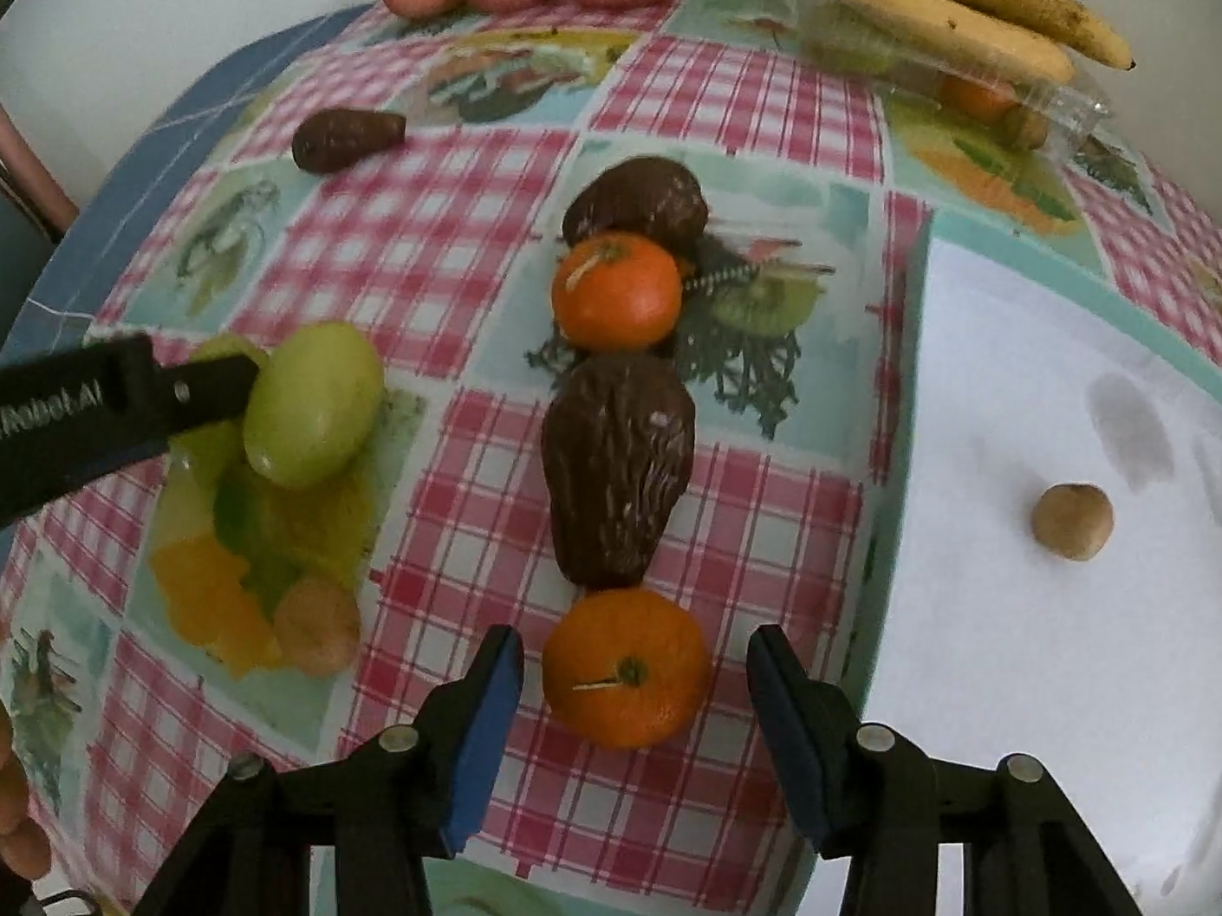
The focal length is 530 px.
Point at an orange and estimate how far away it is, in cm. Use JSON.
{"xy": [625, 662], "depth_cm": 10.4}
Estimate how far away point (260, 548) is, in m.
0.142
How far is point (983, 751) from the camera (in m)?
0.112
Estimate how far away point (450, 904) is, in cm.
11.0
